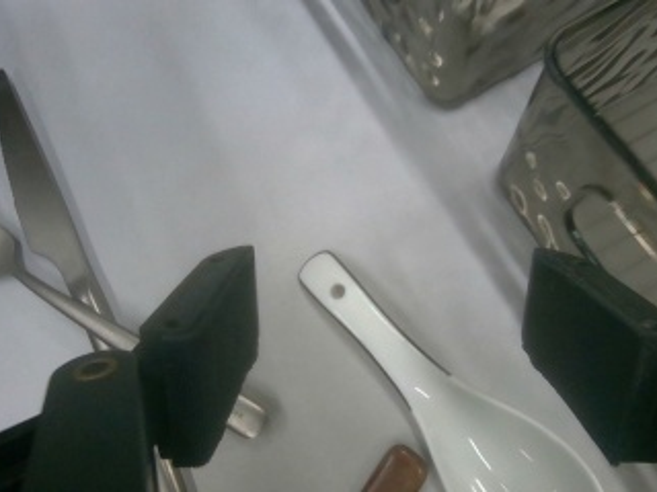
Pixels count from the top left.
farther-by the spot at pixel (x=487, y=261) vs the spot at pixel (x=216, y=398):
10 cm
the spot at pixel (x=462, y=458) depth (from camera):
16 cm
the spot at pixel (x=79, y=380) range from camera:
6 cm
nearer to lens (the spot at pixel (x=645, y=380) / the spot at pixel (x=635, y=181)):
the spot at pixel (x=645, y=380)
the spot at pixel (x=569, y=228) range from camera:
14 cm
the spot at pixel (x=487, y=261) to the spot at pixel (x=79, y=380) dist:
15 cm
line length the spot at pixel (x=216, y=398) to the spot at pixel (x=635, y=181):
10 cm
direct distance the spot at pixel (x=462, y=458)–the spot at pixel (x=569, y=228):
9 cm
